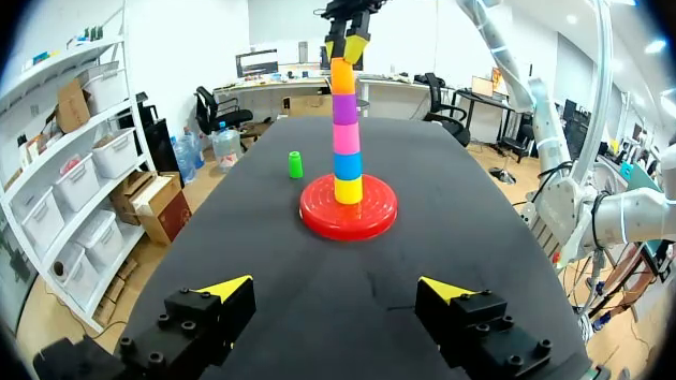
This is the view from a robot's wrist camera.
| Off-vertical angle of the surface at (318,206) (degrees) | 86 |
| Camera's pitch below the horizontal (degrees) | 32 |
